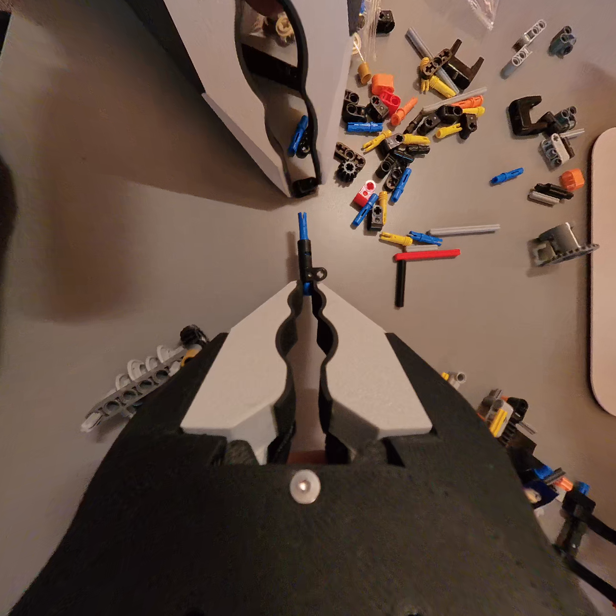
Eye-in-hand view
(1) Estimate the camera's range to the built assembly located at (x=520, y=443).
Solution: I'd estimate 6.8 in.
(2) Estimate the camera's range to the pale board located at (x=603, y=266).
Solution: I'd estimate 7.8 in.
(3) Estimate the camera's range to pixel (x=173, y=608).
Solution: I'd estimate 1.4 in.
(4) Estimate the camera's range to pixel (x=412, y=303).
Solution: I'd estimate 6.9 in.
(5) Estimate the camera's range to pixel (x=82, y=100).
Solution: I'd estimate 5.7 in.
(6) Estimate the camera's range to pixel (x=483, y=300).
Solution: I'd estimate 7.2 in.
